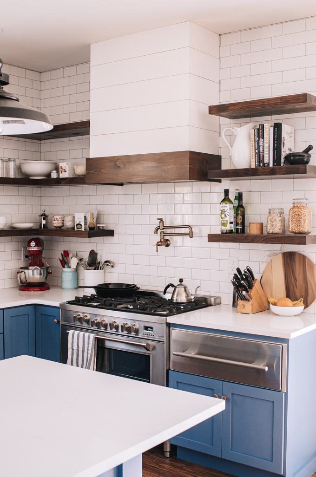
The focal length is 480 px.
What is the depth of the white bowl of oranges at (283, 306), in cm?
320.3
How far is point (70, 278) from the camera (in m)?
4.555
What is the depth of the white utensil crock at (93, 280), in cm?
442.2
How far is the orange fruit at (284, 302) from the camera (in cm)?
320.7
